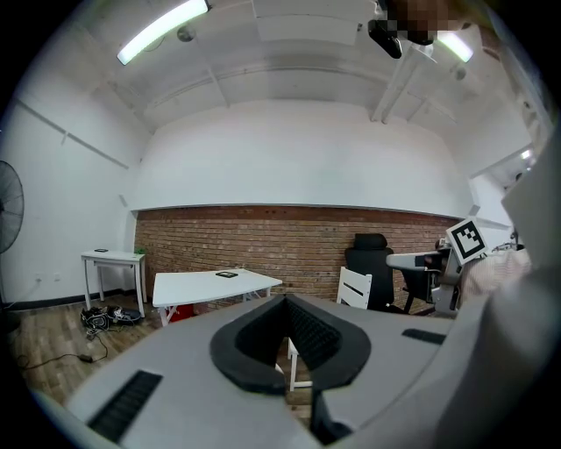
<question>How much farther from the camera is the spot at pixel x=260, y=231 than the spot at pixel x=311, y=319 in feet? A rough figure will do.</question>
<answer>Looks like 4ft.</answer>
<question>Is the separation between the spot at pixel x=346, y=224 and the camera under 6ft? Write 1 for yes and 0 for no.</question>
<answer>1</answer>
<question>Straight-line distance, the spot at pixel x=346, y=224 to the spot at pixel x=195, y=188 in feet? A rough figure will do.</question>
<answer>Roughly 6ft in a straight line.</answer>
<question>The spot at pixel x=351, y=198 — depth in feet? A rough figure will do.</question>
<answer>4ft, roughly.</answer>
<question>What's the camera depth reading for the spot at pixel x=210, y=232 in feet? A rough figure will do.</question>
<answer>5ft or so.</answer>
